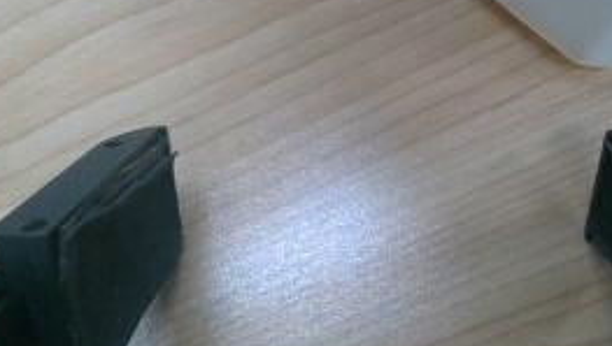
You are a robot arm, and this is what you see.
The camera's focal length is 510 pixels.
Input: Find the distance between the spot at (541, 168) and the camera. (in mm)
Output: 105 millimetres
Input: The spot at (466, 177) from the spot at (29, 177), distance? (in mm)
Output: 92 millimetres
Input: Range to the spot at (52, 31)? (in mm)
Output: 127 millimetres
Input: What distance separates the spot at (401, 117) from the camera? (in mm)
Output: 112 millimetres
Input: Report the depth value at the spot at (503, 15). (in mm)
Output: 122 millimetres
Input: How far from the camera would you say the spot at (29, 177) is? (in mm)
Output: 111 millimetres
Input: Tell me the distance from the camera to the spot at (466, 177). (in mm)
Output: 105 millimetres
